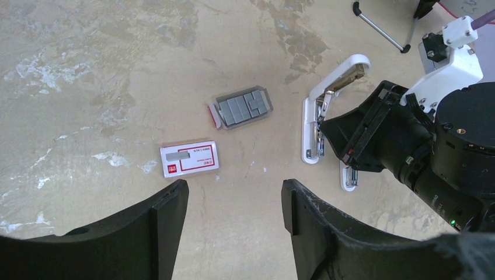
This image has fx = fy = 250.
Prompt: Looking at this frame, how far are the fingertips from the open grey tray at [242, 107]?
Response: 217 mm.

Prompt: Looking at this frame, how far are the fingertips from the red-and-white box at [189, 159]?
Response: 175 mm.

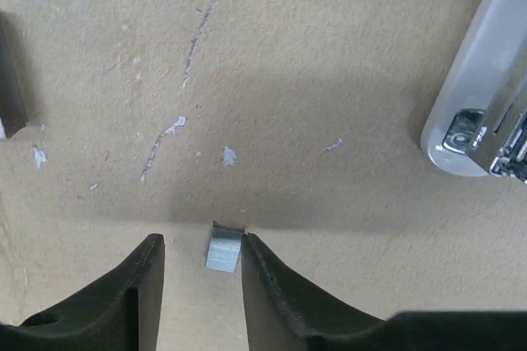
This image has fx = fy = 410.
Prompt: Looking at this frame, how far are the fingertips from the white stapler at [492, 72]?
Response: 104 mm.

